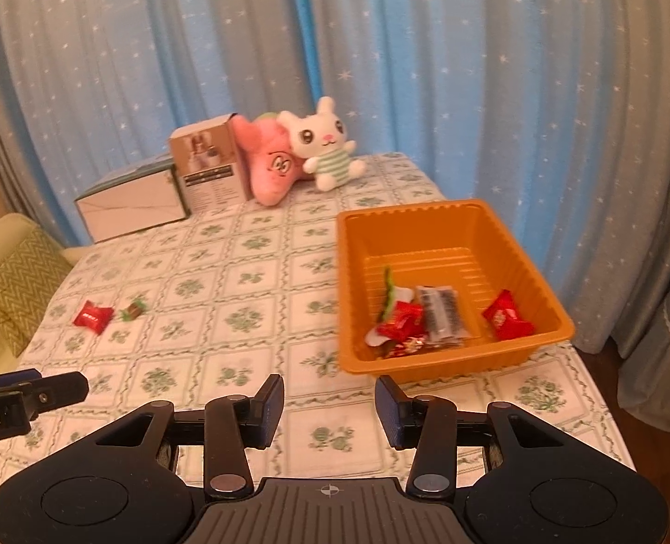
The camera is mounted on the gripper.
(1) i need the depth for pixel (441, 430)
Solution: 7.4 centimeters
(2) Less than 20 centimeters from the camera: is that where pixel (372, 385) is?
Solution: nope
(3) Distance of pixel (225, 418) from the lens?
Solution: 7.9 centimeters
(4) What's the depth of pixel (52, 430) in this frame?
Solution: 30.4 centimeters
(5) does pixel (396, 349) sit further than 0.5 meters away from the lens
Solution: nope
